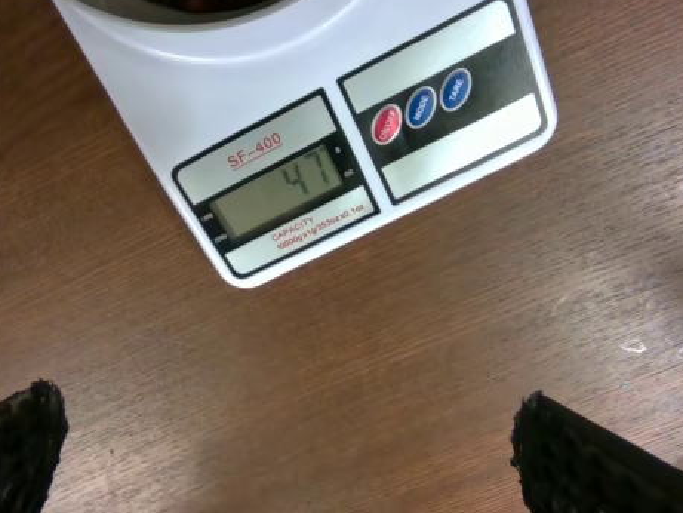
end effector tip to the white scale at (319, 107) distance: 5 inches
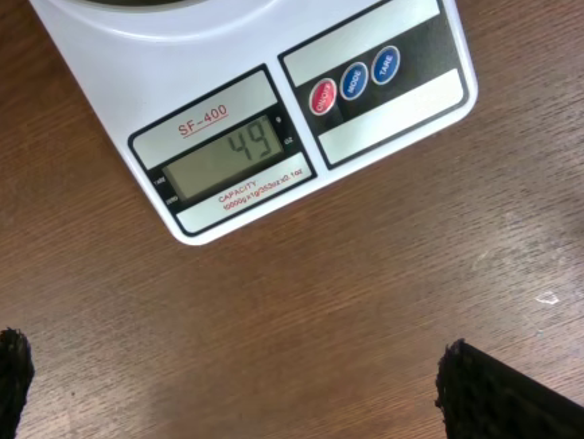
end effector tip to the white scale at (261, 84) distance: 5 inches
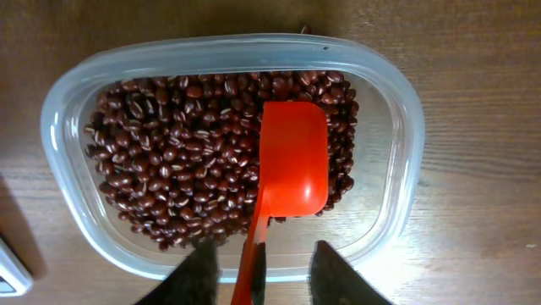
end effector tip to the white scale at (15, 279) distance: 11 inches
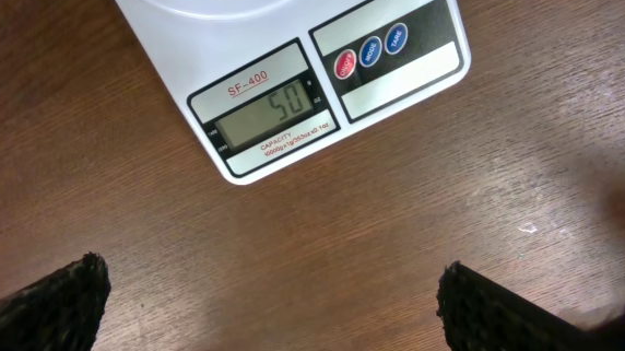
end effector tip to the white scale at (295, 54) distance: 5 inches
